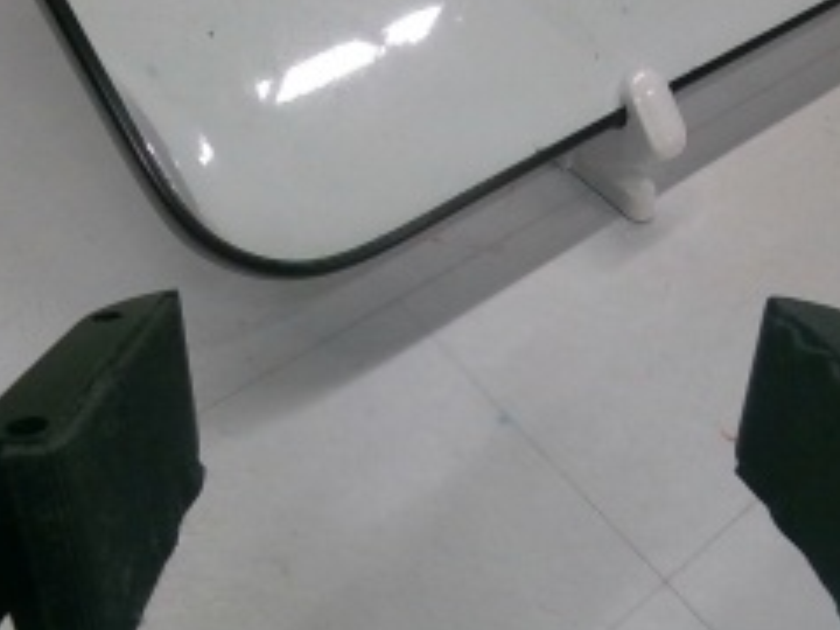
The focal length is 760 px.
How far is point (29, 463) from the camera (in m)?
0.071
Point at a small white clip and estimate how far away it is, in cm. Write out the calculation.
Pixel: (617, 162)
Edges: (607, 193), (675, 100)
Apparent size = sqrt((675 - 607)**2 + (193 - 100)**2) = 115 px
Physical size ~ 3.0 cm
Depth = focal length * physical size / apparent size = 760 * 3.0 / 115 = 19.8 cm
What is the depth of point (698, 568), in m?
0.162
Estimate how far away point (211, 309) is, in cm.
18.9
